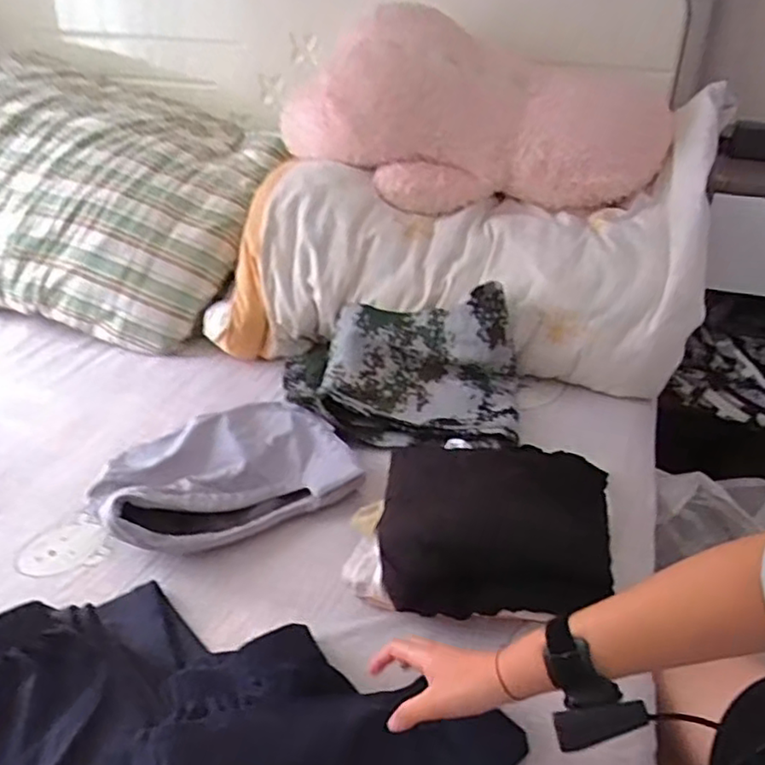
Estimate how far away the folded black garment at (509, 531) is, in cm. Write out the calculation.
Edge pixels: (375, 532), (608, 532)
True span: about 25.7 cm
Span in pixels = 608 - 375 = 233 px
Focal length: about 650 px
Depth = focal length * true span / span in pixels = 650 * 25.7 / 233 = 71.7 cm
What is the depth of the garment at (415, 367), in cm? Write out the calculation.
Edge pixels: (284, 365), (516, 365)
True span: about 35.9 cm
Span in pixels = 516 - 284 = 232 px
Depth = focal length * true span / span in pixels = 650 * 35.9 / 232 = 100.6 cm
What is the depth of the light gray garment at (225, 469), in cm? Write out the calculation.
Edge pixels: (101, 527), (337, 436)
True span: about 33.5 cm
Span in pixels = sqrt((337 - 101)^2 + (527 - 436)^2) = 253 px
Depth = focal length * true span / span in pixels = 650 * 33.5 / 253 = 86.1 cm
